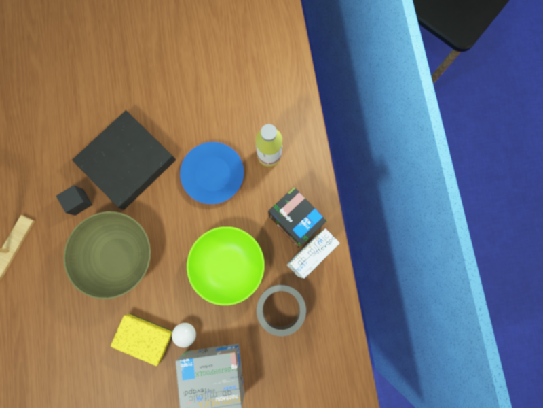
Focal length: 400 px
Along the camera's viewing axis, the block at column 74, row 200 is 84 cm out.
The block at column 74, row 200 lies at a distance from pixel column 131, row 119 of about 21 cm.
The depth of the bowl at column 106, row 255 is 86 cm.
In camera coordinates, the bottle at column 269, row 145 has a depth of 77 cm.
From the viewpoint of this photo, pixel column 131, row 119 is 88 cm away.
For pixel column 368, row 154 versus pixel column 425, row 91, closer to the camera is pixel column 425, row 91.
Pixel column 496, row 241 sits 166 cm from the camera.
